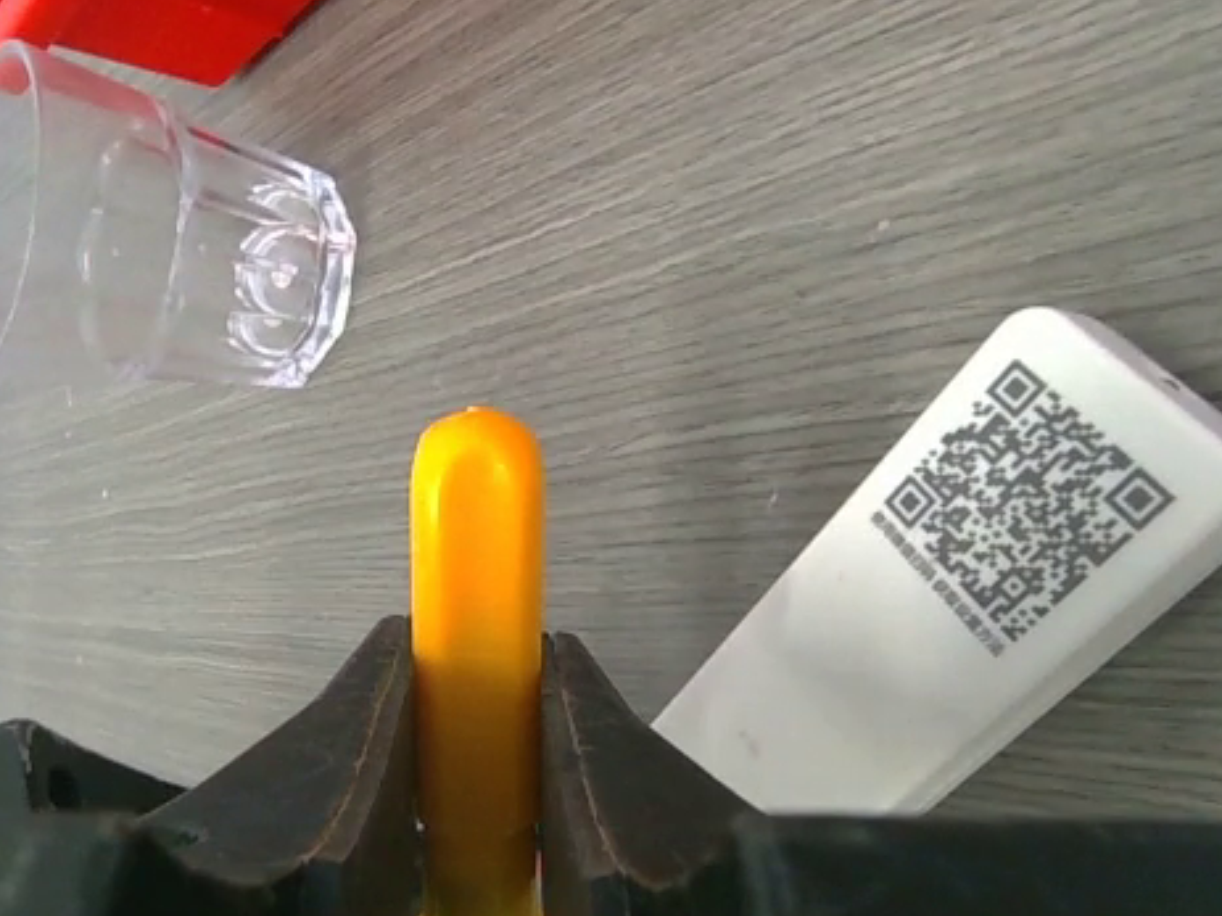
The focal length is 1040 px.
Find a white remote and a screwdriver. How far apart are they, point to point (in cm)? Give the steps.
White remote: at (1064, 489), depth ≈ 12.8 cm
Screwdriver: at (479, 481), depth ≈ 11.4 cm
Difference in the image plane ≈ 7.3 cm
Depth difference = 12.8 - 11.4 = 1.4 cm
Straight-line distance = sqrt(difference in the image plane^2 + depth difference^2) = sqrt(7.3^2 + 1.4^2) = 7.4 cm
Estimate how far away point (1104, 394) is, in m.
0.125
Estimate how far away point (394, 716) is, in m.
0.107
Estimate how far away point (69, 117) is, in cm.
23.3
